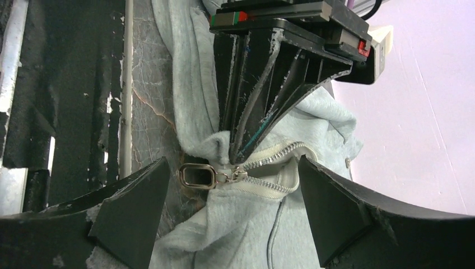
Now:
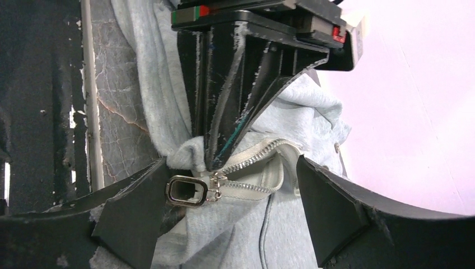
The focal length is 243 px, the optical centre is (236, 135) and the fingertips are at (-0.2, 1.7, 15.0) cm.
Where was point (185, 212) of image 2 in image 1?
[204, 203]
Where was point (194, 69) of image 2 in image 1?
[228, 69]
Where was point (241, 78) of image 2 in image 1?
[270, 81]
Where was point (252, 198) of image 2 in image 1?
[269, 195]
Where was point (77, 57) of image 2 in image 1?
[118, 49]
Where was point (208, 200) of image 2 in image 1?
[228, 191]
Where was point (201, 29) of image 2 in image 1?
[239, 33]
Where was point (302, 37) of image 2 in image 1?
[329, 48]
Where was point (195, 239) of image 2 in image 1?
[214, 226]
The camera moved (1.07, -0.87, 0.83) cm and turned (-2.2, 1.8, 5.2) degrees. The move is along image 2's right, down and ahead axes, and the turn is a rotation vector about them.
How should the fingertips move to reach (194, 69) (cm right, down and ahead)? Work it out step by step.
Match in image 1: (228, 69)
Lens distortion: small
With the camera's turn undone = (228, 69) rotated by (2.2, -1.8, -5.2) degrees = (214, 60)
Shift in x = 214 - 194 = 20 px
Pixels from centre = 214 - 236 = -22 px
Depth = (focal length · move right - pixels from centre · move ahead) / shift = (243 · 1.07 - (-22) · 0.83) / 20 = (260.01 - (-18.26)) / 20 = 278.27 / 20 = 13.9 cm
Right of the camera = (x - centre x) · depth / focal length = (194 - 236) · 13.9 / 243 = -2.4 cm
Down from the camera = (y - centre y) · depth / focal length = (69 - 135) · 13.9 / 243 = -3.8 cm
From the fingertips = (right, down, depth) - fingertips = (-2.4, -3.8, 13.9) - (-0.2, 1.7, 15.0) = (-2.2, -5.5, -1.1) cm
Between the fingers? no
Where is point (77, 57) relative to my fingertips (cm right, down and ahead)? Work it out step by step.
Match in image 1: (118, 49)
Lens distortion: small
With the camera's turn undone = (118, 49) rotated by (2.2, -1.8, -5.2) degrees = (99, 49)
Shift in x = 99 - 77 = 22 px
Pixels from centre = 99 - 236 = -137 px
Depth = (focal length · move right - pixels from centre · move ahead) / shift = (243 · 1.07 - (-137) · 0.83) / 22 = (260.01 - (-113.71)) / 22 = 373.72 / 22 = 17.0 cm
Right of the camera ≈ -11.3 cm
Down from the camera ≈ -5.5 cm
From the fingertips = (right, down, depth) - fingertips = (-11.3, -5.5, 17.0) - (-0.2, 1.7, 15.0) = (-11.1, -7.2, 2.0) cm
Between the fingers? no
